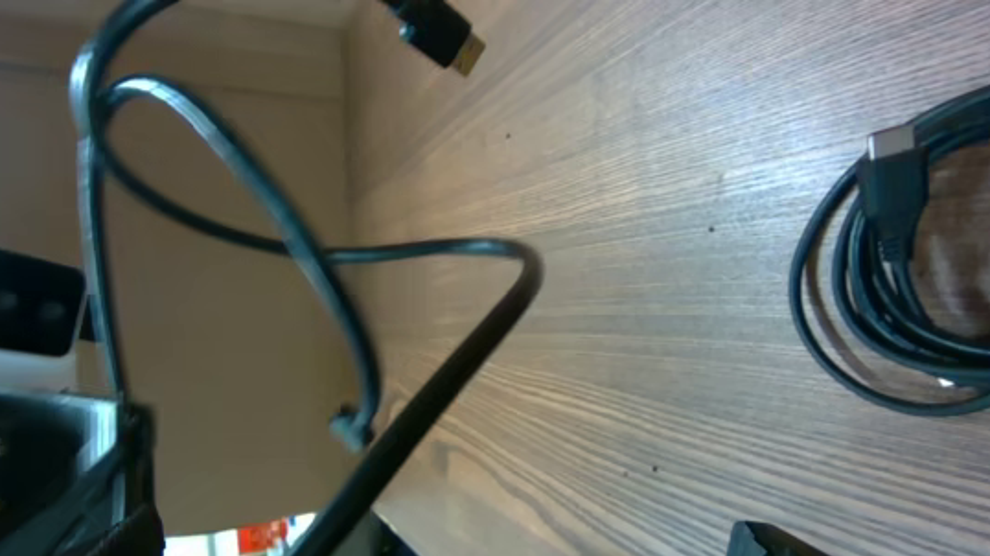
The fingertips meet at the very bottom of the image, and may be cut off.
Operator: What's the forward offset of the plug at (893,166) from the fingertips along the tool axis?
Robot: About 0.150 metres.
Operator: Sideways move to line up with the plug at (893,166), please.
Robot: Right by 0.160 metres.
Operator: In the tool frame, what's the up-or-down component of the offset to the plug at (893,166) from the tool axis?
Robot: Up by 0.036 metres.
